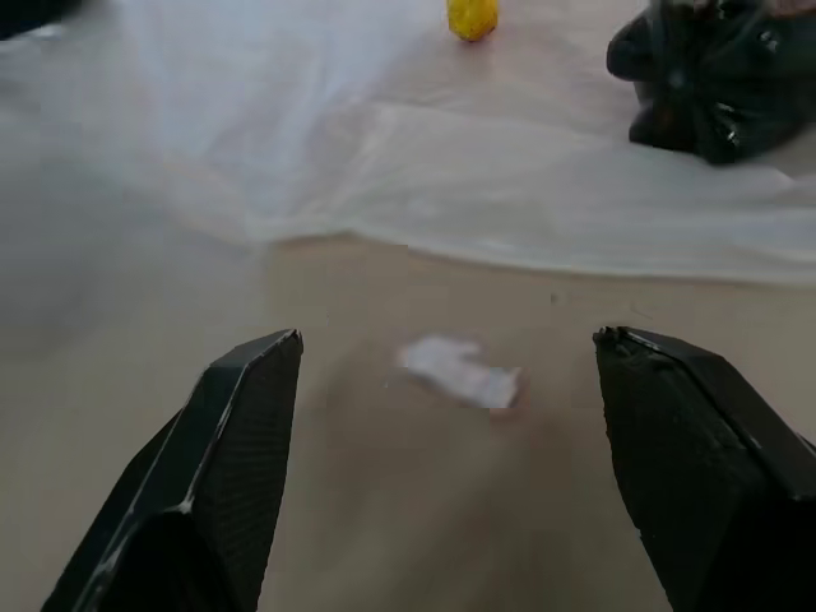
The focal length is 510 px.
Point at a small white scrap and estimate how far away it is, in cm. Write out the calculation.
Pixel: (460, 372)
Opposite edges: (413, 344), (515, 394)
Span in pixels = √((515 - 413)² + (394 - 344)²) = 114 px
Actual span ≈ 2.7 cm
Depth = focal length × actual span / span in pixels = 510 × 2.7 / 114 = 12.1 cm
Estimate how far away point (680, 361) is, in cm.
7.2
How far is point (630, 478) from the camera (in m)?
0.078
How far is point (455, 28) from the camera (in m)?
0.191
